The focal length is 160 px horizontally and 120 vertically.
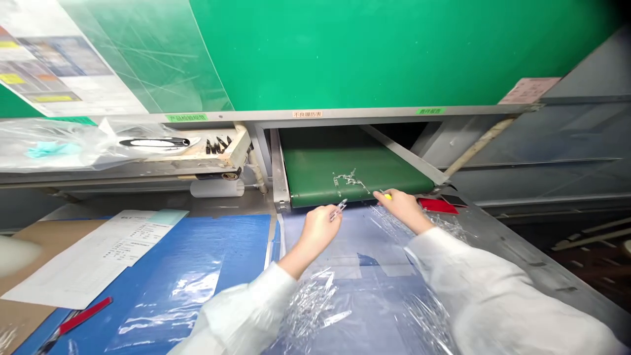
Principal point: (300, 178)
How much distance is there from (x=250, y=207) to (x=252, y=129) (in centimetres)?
35.4

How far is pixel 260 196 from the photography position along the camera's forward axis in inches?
24.44

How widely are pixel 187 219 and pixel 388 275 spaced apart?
631 millimetres

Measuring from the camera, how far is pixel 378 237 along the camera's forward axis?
1.467ft

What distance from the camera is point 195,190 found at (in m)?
0.562

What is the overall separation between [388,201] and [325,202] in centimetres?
15.0

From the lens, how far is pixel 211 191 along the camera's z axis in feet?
1.866

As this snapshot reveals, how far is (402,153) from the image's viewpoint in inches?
21.69

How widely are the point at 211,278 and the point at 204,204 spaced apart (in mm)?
325

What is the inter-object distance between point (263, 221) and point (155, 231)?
341 mm

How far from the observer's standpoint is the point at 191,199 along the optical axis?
24.55 inches

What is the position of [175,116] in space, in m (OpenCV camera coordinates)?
(-0.284, -0.188, 0.352)

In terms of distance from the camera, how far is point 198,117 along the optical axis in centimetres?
35.1

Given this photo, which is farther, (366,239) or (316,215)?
(366,239)

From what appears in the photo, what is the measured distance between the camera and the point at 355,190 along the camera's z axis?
434 mm

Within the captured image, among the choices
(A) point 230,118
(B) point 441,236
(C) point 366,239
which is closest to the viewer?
(B) point 441,236

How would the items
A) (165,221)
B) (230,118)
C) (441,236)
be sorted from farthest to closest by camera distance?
(165,221)
(230,118)
(441,236)

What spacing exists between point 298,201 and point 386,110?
0.369 m

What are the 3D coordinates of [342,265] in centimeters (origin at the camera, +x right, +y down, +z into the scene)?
(10.5, 28.3, 38.5)

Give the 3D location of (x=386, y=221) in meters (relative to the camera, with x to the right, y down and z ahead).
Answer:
(0.273, 0.178, 0.492)

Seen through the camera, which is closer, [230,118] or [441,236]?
[441,236]

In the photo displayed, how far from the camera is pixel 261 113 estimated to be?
1.172 feet
